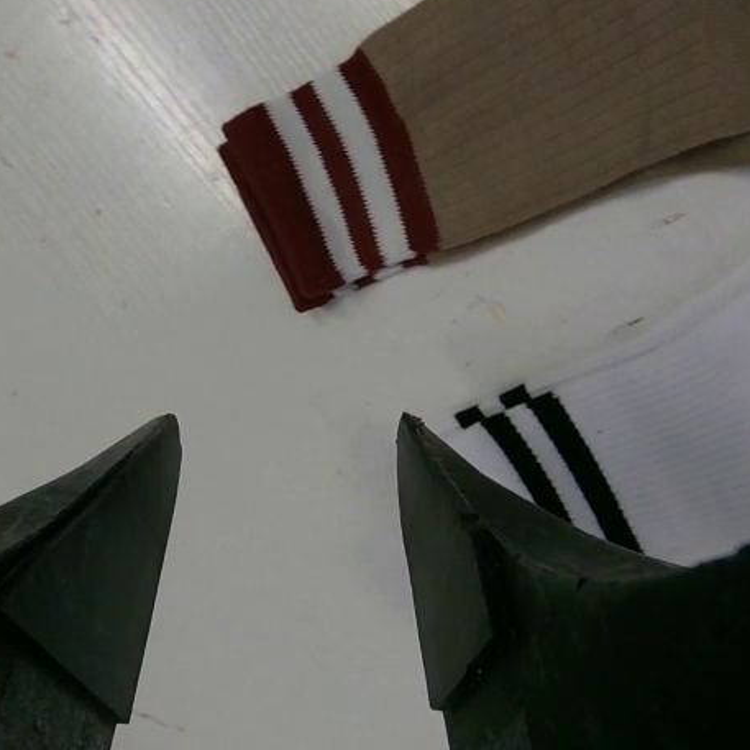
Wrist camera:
If objects are stored in an array ordered by image column, with index 0 at the left, which gets the last index: the maroon-and-white striped cuff or the brown sock at (534, 84)?
The brown sock.
Which side of the brown sock at (534, 84) would I tap, right or left as seen in the image, to move it farther from the maroon-and-white striped cuff?
Left.
